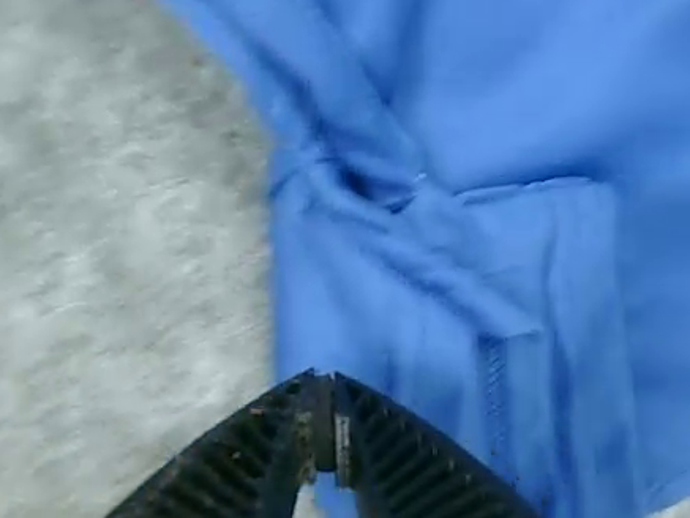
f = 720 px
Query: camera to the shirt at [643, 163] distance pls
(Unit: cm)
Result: Looks like 16.2 cm.
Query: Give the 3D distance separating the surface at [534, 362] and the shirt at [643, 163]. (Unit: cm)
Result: 5.3 cm or so.
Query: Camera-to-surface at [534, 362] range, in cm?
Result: Depth: 17.3 cm.
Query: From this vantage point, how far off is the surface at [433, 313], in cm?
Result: It's roughly 16.1 cm from the lens.
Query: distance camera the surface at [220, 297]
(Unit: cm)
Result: Maybe 16.6 cm.
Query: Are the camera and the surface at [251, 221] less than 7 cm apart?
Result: no
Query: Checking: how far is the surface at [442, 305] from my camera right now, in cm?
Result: It's about 16.2 cm away.
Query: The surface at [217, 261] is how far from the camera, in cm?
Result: 16.3 cm, roughly.
